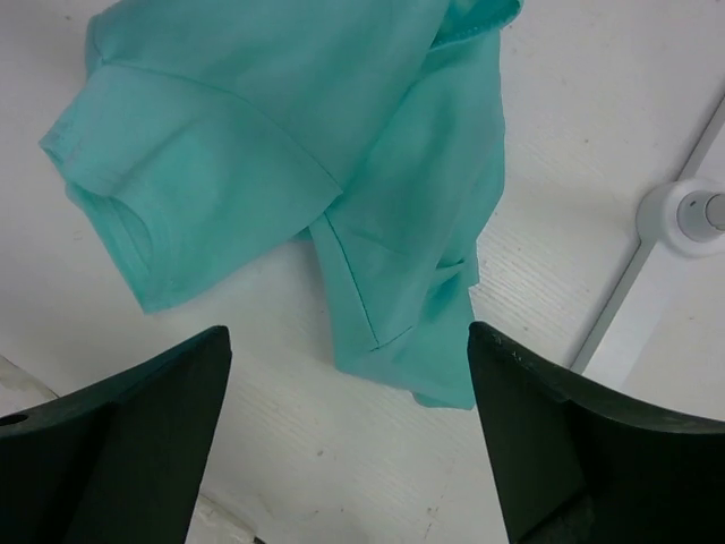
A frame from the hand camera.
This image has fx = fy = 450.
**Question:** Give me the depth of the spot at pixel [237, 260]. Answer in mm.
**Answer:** About 264 mm.

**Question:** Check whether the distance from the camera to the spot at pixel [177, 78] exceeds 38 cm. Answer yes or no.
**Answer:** No

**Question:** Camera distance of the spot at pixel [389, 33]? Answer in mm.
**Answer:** The camera is 225 mm from the spot at pixel [389, 33].

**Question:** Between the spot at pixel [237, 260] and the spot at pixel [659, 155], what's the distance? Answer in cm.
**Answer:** My estimate is 31.7 cm.

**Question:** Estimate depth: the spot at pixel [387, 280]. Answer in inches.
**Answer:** Close to 10.2 in.

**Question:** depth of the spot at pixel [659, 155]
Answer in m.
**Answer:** Maybe 0.334 m.

